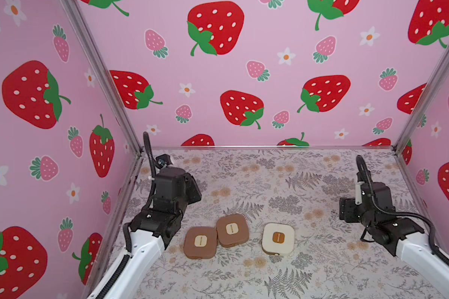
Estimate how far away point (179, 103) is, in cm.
109.0
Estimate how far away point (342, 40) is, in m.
0.911
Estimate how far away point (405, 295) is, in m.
0.839
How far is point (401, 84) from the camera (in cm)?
103.6
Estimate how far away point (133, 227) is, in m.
0.539
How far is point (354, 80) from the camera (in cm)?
103.0
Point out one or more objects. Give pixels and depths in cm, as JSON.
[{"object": "cream case lid", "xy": [278, 238], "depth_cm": 92.6}]
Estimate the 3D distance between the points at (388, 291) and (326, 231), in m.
0.259
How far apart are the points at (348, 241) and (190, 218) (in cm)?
56.7
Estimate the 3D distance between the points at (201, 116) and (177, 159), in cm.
21.7
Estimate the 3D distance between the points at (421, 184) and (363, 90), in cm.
45.5
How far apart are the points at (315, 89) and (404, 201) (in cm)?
55.1
